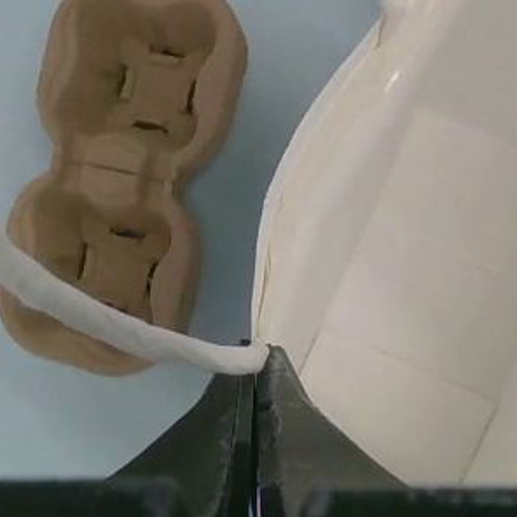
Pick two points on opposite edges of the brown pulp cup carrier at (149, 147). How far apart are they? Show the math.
Actual size ≈ 9.1 cm
Edges: (44, 124), (208, 160)
Size in pixels = √((208 − 44)² + (160 − 124)²) = 168 px
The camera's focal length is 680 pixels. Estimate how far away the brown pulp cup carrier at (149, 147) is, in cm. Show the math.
Distance = focal length × actual size / size in pixels = 680 × 9.1 / 168 = 36.8 cm
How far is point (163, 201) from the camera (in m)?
0.354
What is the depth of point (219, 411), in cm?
10.0
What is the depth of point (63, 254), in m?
0.389
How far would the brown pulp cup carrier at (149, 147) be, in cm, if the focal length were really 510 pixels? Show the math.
Distance = focal length × actual size / size in pixels = 510 × 9.1 / 168 = 27.6 cm
